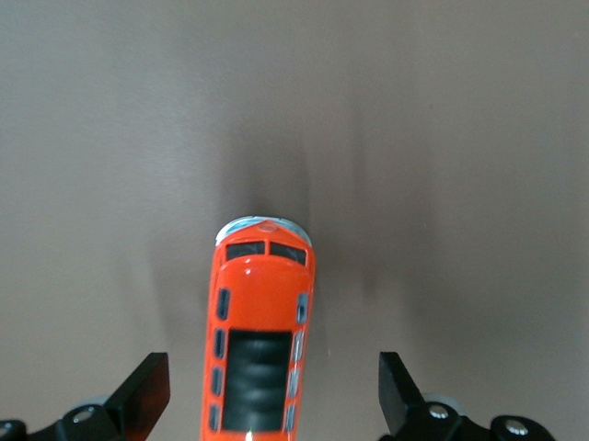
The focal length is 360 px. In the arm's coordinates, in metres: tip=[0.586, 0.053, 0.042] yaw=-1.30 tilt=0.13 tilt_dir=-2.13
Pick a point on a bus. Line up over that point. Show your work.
Bus: pixel (259, 345)
Spot straight below the gripper: (274, 359)
Offset right in the image ≈ -0.007 m
Offset up in the image ≈ 0.010 m
Image right, in the arm's axes = (cos(yaw), sin(yaw)) = (cos(-1.30), sin(-1.30)) = (0.267, -0.964)
Image up, in the arm's axes = (-sin(yaw), cos(yaw)) = (0.964, 0.267)
Move = offset right × image right + offset up × image up = -0.007 × (0.267, -0.964) + 0.010 × (0.964, 0.267) = (0.008, 0.009) m
Target = tip + move = (0.586, 0.053) + (0.008, 0.009) = (0.594, 0.062) m
Length of the move = √(0.008² + 0.009²) = 0.012 m
Lined up already (within 0.02 m)? 0.012 < 0.02, so yes
